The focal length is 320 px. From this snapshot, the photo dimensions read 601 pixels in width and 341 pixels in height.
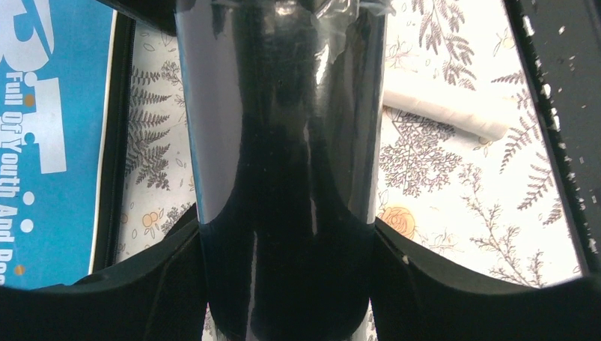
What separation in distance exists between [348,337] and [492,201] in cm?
18.4

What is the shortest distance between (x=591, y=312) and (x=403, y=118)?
0.742 ft

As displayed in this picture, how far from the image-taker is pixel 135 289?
67mm

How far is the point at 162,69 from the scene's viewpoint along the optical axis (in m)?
0.29

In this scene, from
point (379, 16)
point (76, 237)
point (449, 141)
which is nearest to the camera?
point (379, 16)

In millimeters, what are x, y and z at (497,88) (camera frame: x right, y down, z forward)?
(146, -61, 240)

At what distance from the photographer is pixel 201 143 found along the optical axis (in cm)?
8.8

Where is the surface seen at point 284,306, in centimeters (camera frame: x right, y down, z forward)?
(-0.5, 4.1, 9.5)

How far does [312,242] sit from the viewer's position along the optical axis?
89 mm

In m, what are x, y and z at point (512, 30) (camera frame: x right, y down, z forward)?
(0.157, -0.104, 0.240)

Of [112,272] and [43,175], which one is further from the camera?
[43,175]

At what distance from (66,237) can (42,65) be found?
153 mm

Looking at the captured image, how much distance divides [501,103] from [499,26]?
70mm

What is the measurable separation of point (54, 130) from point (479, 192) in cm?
35.4

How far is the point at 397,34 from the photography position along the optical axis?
254mm

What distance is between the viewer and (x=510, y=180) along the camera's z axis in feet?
0.78

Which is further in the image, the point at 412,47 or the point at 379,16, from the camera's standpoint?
the point at 412,47

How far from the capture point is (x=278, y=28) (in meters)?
0.07

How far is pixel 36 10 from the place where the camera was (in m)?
0.28

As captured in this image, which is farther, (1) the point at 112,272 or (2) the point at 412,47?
(2) the point at 412,47

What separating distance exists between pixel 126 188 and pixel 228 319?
9.13 inches

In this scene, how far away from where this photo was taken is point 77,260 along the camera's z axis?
0.876ft

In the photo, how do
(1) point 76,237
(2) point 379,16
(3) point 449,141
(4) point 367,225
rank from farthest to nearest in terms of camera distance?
(1) point 76,237, (3) point 449,141, (4) point 367,225, (2) point 379,16
